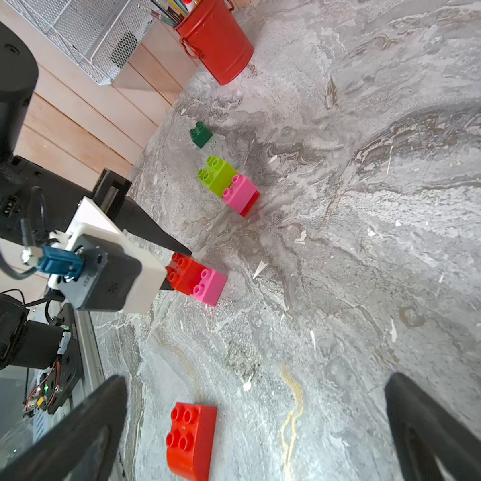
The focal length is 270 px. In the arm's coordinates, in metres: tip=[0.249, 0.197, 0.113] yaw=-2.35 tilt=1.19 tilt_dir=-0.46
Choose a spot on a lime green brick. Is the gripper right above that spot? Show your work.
Lime green brick: pixel (215, 177)
Where the gripper would land: (364, 412)
Error right in the picture ≈ -0.091 m
Error up in the picture ≈ 0.194 m
Picture right, in the arm's axes = (cos(yaw), sin(yaw)) = (cos(-2.35), sin(-2.35)) = (-0.703, -0.711)
Picture up, in the arm's axes = (-sin(yaw), cos(yaw)) = (0.711, -0.703)
Move = error right · picture right + error up · picture up = -0.091 · (-0.703, -0.711) + 0.194 · (0.711, -0.703) = (0.202, -0.072) m
Goal = tip + move = (0.249, 0.197) + (0.202, -0.072) = (0.451, 0.125) m
Distance to move = √(0.202² + (-0.072)²) = 0.214 m
Lined up (within 0.02 m)? 0.214 ≥ 0.02, so no
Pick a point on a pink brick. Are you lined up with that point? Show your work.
Pink brick: pixel (213, 281)
Where the gripper would land: (364, 412)
Error right in the picture ≈ -0.125 m
Error up in the picture ≈ 0.111 m
Picture right, in the arm's axes = (cos(yaw), sin(yaw)) = (cos(-2.35), sin(-2.35)) = (-0.703, -0.711)
Picture up, in the arm's axes = (-sin(yaw), cos(yaw)) = (0.711, -0.703)
Move = error right · picture right + error up · picture up = -0.125 · (-0.703, -0.711) + 0.111 · (0.711, -0.703) = (0.167, 0.011) m
Goal = tip + move = (0.249, 0.197) + (0.167, 0.011) = (0.416, 0.208) m
Distance to move = √(0.167² + 0.011²) = 0.167 m
Lined up (within 0.02 m)? 0.167 ≥ 0.02, so no
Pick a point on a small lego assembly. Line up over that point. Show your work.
Small lego assembly: pixel (191, 433)
Where the gripper would land: (364, 412)
Error right in the picture ≈ -0.131 m
Error up in the picture ≈ -0.010 m
Picture right, in the arm's axes = (cos(yaw), sin(yaw)) = (cos(-2.35), sin(-2.35)) = (-0.703, -0.711)
Picture up, in the arm's axes = (-sin(yaw), cos(yaw)) = (0.711, -0.703)
Move = error right · picture right + error up · picture up = -0.131 · (-0.703, -0.711) + (-0.010) · (0.711, -0.703) = (0.085, 0.100) m
Goal = tip + move = (0.249, 0.197) + (0.085, 0.100) = (0.334, 0.297) m
Distance to move = √(0.085² + 0.100²) = 0.131 m
Lined up to begin with (within 0.02 m)? 0.131 ≥ 0.02, so no
